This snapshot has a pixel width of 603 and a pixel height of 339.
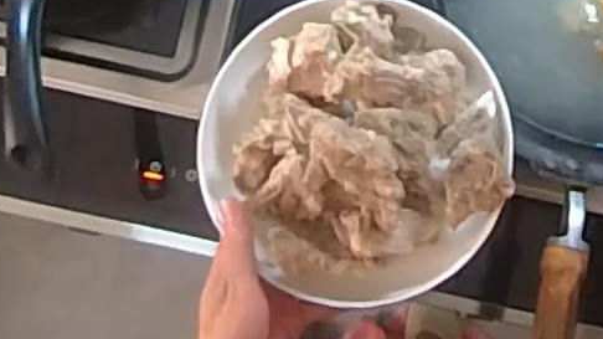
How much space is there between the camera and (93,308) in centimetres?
158.3

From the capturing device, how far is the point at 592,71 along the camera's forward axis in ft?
2.104

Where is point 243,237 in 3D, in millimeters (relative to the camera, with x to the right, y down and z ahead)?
(-35, 43, 537)

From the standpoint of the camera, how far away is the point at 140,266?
1583 millimetres

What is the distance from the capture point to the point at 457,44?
56.0 centimetres

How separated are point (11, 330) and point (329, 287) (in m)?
1.243

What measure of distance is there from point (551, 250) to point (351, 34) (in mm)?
195

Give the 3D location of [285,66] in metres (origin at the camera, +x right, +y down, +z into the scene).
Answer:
(-0.009, -0.064, 0.545)

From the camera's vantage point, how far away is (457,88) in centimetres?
54.0

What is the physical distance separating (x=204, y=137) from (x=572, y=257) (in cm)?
25.6

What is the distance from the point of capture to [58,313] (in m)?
1.599

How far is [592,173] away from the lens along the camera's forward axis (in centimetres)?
59.9

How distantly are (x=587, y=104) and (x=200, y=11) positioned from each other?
33.3 cm

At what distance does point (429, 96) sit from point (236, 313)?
0.182m

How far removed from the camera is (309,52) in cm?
53.8

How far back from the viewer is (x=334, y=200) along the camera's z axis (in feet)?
1.801

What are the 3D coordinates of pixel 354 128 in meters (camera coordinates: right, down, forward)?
(0.031, -0.023, 0.495)

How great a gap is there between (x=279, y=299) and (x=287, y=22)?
0.181 meters
